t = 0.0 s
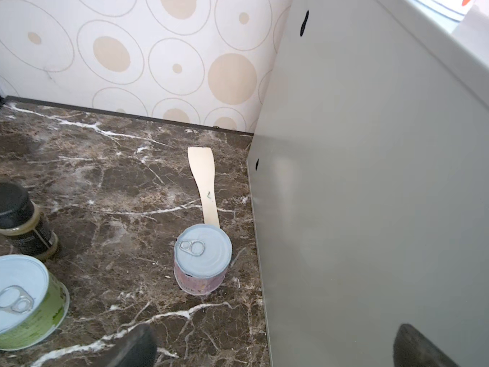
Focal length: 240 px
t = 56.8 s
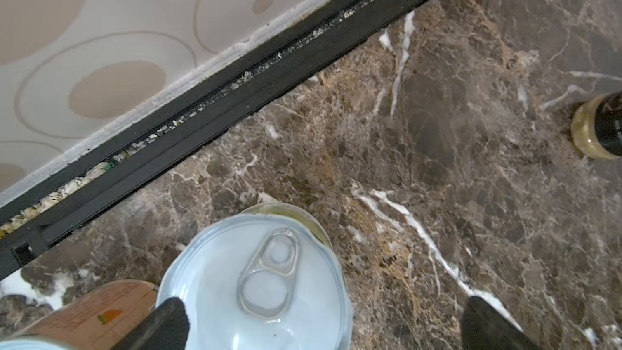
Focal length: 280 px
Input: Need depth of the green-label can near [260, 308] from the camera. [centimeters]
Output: about 10.8 centimeters
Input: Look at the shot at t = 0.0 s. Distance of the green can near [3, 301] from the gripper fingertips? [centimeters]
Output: about 29.8 centimeters
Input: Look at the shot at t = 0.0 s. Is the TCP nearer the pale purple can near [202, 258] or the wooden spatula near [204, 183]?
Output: the pale purple can
